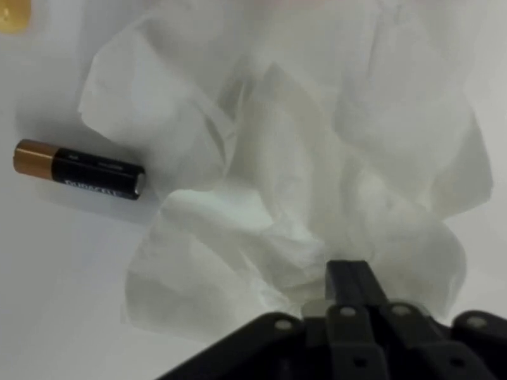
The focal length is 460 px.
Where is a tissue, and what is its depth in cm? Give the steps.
Pixel: (295, 196)
Edge pixels: (151, 174), (483, 140)
Apparent span = √((483 - 151)² + (174 - 140)²) = 334 px
True span ≈ 12.1 cm
Depth = focal length · true span / apparent span = 460 · 12.1 / 334 = 16.7 cm
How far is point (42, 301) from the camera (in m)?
0.211
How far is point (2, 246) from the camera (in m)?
0.202
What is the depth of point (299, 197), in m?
0.161
